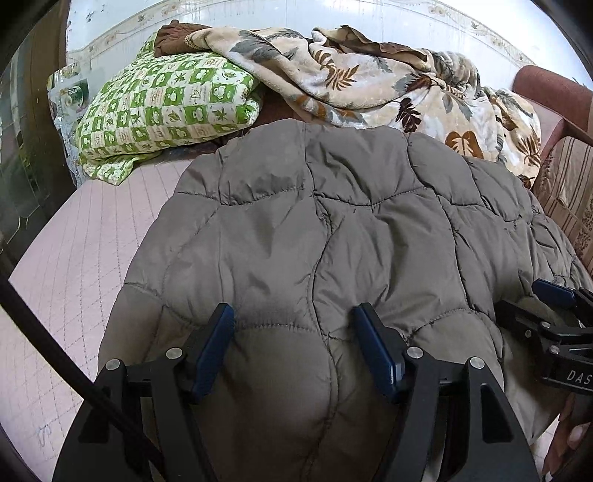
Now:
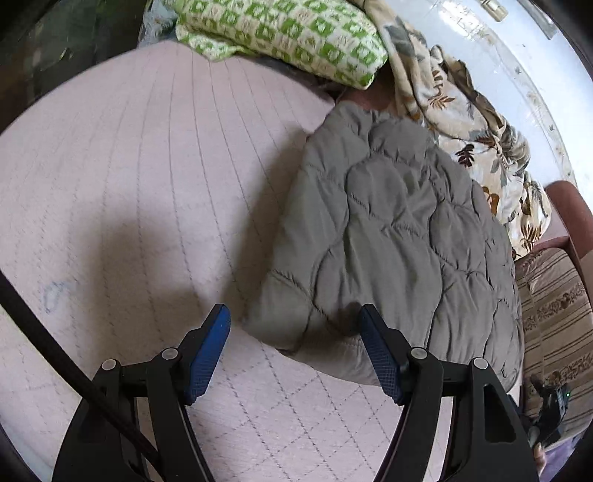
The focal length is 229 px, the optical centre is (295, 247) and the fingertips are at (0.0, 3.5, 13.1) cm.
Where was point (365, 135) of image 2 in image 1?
[213, 190]
